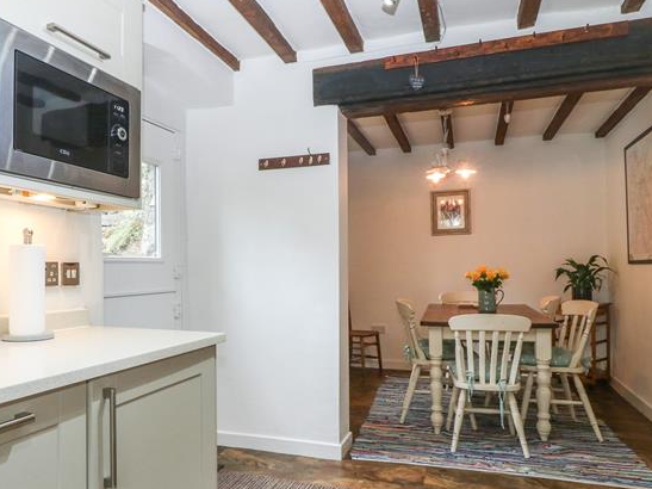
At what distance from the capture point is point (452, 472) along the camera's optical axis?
299cm

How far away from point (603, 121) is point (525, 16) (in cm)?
283

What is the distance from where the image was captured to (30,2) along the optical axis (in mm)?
1466

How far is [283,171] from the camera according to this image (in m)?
3.30

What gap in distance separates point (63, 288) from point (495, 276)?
304 cm

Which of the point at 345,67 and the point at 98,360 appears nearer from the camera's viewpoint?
the point at 98,360

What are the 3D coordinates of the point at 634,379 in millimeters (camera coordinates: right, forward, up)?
(2608, 4584, -1158)

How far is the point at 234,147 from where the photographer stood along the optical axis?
134 inches

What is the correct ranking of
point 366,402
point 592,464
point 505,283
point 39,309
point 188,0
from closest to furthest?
1. point 39,309
2. point 188,0
3. point 592,464
4. point 366,402
5. point 505,283

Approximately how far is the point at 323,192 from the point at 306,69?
0.80 meters

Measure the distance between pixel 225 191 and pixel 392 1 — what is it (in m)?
1.85

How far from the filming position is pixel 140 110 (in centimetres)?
197

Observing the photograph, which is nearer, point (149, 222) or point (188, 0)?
point (188, 0)

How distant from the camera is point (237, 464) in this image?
304 centimetres

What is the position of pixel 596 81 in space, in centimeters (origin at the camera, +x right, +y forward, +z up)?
(145, 293, 88)

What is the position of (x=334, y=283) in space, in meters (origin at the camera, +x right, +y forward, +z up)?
(0.04, 3.17, -0.24)

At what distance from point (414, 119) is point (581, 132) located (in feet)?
6.32

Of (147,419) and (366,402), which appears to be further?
(366,402)

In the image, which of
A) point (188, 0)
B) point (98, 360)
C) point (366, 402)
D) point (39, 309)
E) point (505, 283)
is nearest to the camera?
point (98, 360)

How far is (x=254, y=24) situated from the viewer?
2761mm

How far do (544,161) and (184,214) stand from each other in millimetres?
4084

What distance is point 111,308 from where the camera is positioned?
2.71 metres

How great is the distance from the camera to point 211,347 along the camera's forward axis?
1813 millimetres
